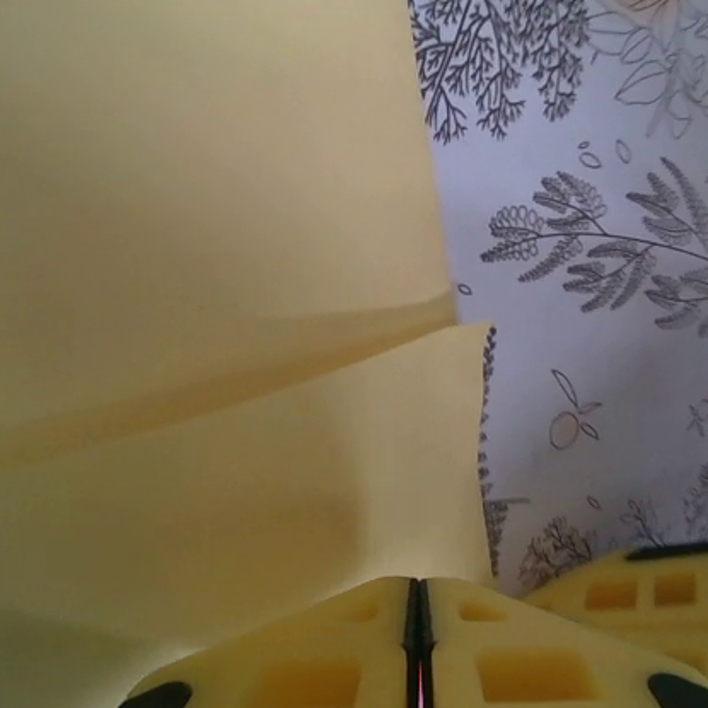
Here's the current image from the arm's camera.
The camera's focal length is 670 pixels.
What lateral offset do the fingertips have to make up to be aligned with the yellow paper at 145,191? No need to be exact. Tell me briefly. Best guess: 35 millimetres to the left.
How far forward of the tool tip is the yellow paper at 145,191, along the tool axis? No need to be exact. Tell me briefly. Around 15 millimetres forward.
